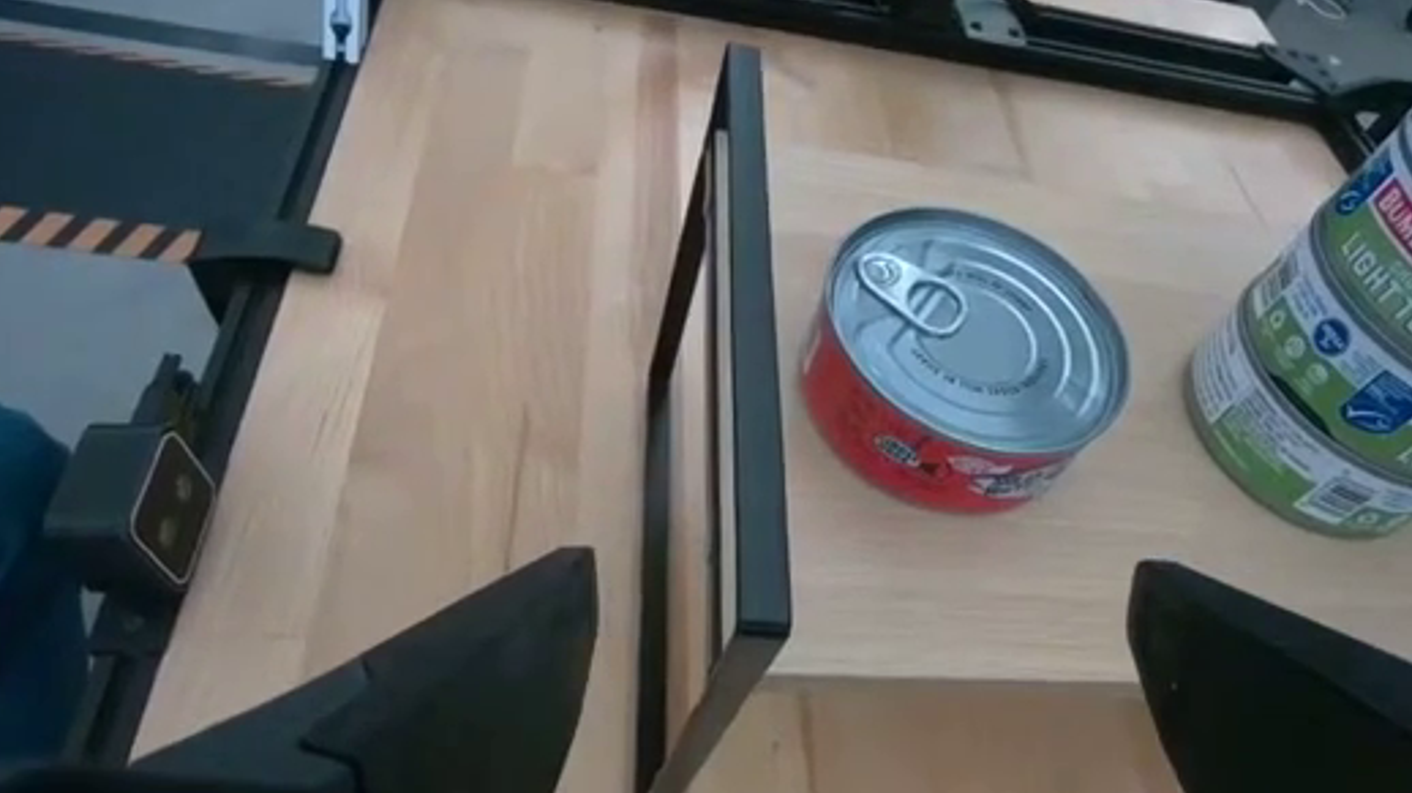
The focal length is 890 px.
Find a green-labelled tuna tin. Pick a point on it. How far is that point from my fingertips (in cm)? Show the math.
Where the fingertips would meet: at (875, 586), depth ≈ 10.9 cm
Green-labelled tuna tin: at (1285, 461), depth ≈ 25.2 cm
Ahead = object depth - fingertip depth = 25.2 - 10.9 = 14.3 cm
Right of the fingertips ≈ 13.1 cm
Down from the fingertips ≈ -1.1 cm
Distance = √(ahead² + right² + down²) = √(14.3² + 13.1² + (-1.1)²) = 19.4 cm
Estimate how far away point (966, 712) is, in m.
0.365
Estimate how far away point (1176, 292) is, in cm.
31.1
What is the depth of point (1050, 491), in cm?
24.9
